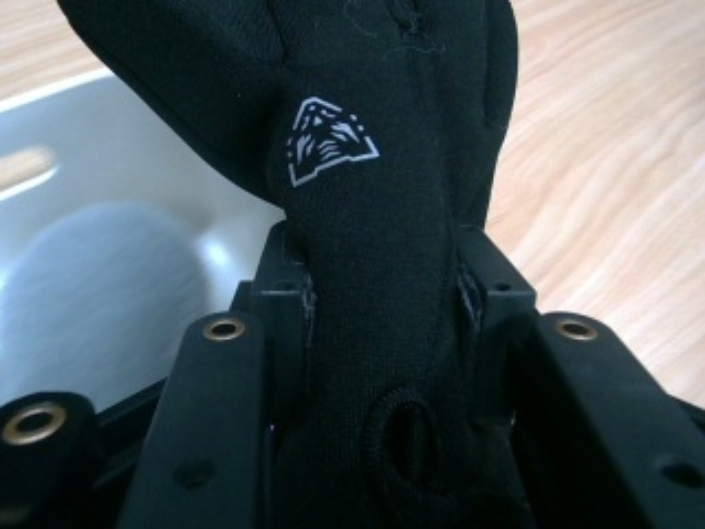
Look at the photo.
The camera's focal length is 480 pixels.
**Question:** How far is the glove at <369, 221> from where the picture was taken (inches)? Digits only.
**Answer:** 3.5

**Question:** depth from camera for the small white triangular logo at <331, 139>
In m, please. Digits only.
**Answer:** 0.094

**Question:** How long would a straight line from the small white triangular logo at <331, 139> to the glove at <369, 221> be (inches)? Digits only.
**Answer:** 0.7

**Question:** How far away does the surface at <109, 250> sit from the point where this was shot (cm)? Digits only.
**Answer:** 23.3

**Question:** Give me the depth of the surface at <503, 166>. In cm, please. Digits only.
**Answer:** 32.0

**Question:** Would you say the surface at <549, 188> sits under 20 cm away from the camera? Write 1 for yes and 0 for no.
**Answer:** 0

